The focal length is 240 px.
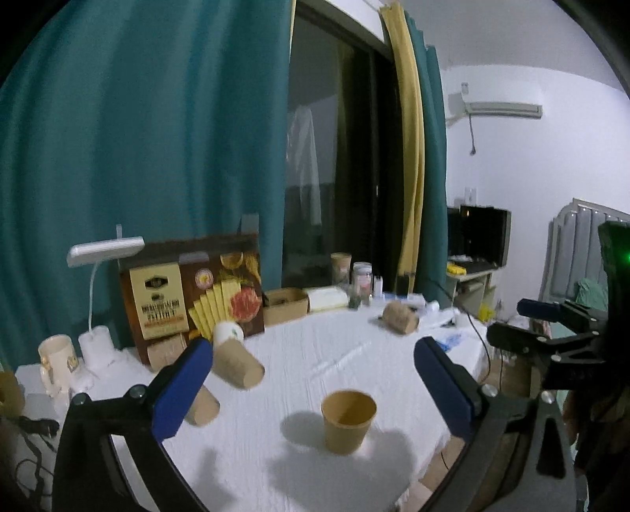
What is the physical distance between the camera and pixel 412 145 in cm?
102.1

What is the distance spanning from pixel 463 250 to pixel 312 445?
196.1 cm

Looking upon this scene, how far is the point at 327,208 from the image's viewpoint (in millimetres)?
1518

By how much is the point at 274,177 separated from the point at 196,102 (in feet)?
1.016

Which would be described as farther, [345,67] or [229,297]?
[345,67]

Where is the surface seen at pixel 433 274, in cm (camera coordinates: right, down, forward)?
(64.1, 3.0, 117.0)

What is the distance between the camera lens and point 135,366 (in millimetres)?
400

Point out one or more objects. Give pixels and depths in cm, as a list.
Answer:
- brown paper cup (349, 420): 30.0 cm
- white tablecloth (335, 355): 51.9 cm

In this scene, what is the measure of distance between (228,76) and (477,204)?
6.847 feet

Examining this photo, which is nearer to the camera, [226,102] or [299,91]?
[226,102]

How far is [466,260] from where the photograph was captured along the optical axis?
1.503m

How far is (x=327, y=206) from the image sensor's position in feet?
4.977

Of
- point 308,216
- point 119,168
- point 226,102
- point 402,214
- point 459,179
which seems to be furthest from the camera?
point 459,179

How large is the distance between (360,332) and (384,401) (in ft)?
0.851

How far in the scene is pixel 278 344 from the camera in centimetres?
56.1

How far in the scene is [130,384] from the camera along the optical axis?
0.344m

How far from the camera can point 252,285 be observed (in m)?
0.574

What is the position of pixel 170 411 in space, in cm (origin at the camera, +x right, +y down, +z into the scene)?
(-5.2, 5.3, 6.7)
